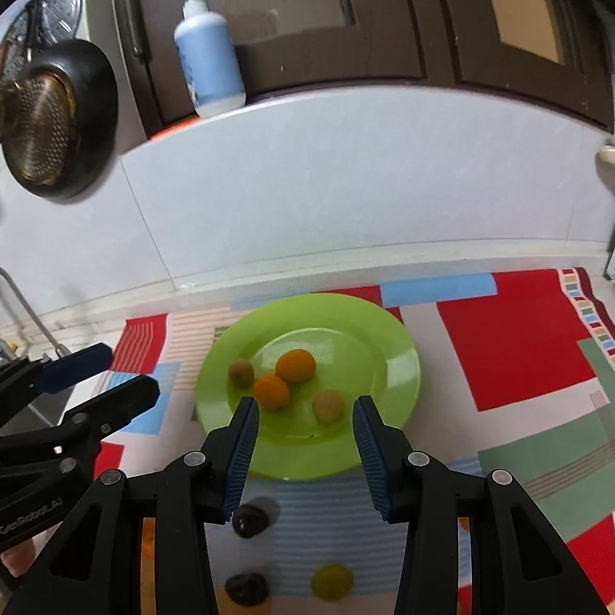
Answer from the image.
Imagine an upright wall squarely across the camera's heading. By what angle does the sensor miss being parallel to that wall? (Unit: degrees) 40°
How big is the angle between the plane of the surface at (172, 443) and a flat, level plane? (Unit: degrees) 0°
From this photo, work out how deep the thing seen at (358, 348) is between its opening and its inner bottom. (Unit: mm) 14 millimetres
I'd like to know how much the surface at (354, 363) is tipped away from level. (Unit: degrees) 4°
